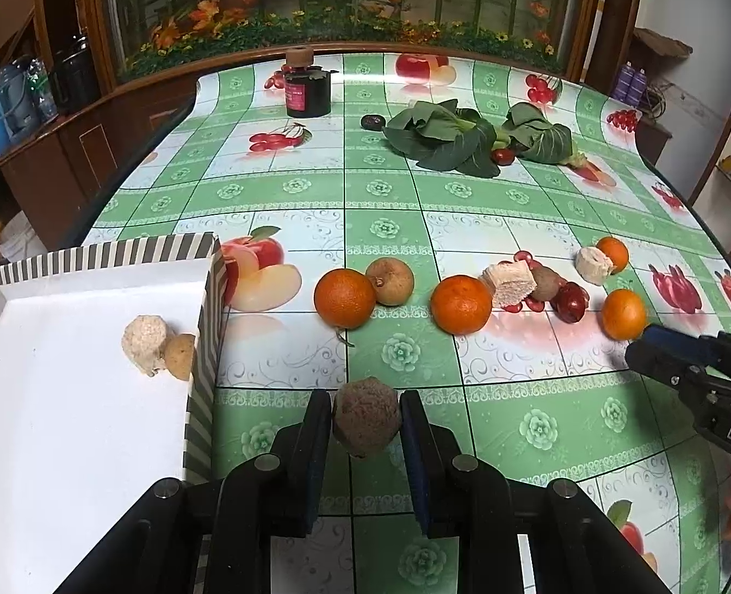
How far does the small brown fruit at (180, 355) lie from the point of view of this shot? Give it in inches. 5.4 in
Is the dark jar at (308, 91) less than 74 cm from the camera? yes
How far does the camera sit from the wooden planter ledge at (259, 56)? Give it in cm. 84.1 cm
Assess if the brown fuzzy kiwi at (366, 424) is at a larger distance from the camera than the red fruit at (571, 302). no
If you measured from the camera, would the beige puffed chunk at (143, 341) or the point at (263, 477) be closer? the point at (263, 477)
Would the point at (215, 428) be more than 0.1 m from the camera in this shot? yes
